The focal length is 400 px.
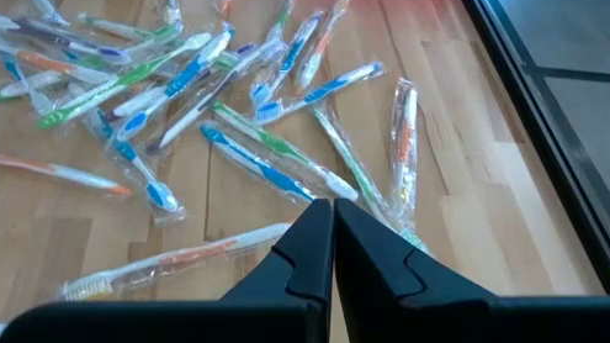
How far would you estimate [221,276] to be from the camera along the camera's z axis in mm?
312

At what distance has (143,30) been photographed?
429 mm

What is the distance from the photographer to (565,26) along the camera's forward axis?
2.24 meters

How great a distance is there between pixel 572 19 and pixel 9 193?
9.328 feet

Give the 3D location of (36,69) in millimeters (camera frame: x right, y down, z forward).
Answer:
(-254, -96, 369)

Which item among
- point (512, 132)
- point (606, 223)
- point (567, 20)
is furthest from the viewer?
point (567, 20)

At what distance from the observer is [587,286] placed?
1.205ft

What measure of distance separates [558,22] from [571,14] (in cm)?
16.9

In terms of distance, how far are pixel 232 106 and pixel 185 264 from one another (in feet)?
0.54

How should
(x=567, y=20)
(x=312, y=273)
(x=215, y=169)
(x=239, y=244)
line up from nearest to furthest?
(x=312, y=273), (x=239, y=244), (x=215, y=169), (x=567, y=20)

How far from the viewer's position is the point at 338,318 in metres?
0.31

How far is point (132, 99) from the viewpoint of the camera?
1.180 feet

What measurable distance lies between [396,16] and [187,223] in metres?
0.40

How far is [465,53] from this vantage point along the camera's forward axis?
523mm

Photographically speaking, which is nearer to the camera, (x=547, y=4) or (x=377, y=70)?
(x=377, y=70)

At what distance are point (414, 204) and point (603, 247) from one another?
180 millimetres

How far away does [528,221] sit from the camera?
0.40 metres

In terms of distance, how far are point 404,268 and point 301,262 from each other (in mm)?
18

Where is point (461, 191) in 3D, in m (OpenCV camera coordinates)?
(0.155, 0.020, 0.400)

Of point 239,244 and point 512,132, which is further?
point 512,132

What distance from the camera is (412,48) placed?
507 mm

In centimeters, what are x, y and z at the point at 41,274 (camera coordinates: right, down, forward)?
(-19.0, 7.4, 28.9)

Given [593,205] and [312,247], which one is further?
[593,205]
